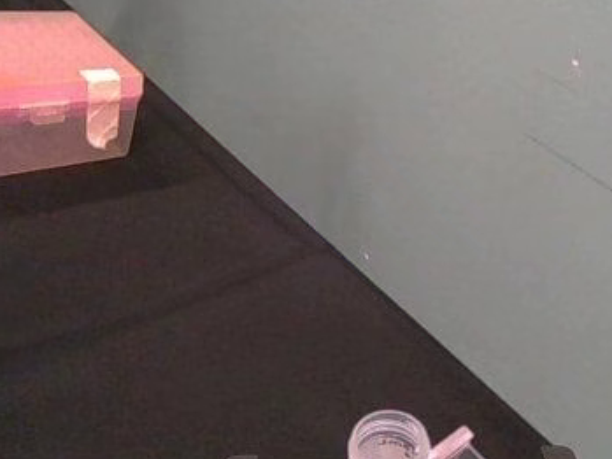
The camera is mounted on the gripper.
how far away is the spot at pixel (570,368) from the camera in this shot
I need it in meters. 0.723 meters
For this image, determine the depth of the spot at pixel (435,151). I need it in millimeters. 781 millimeters
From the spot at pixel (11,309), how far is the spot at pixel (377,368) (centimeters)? 17.2 centimeters
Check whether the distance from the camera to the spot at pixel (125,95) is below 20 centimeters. no
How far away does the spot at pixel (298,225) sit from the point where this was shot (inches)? 16.6 inches
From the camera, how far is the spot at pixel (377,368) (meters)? 0.345 meters
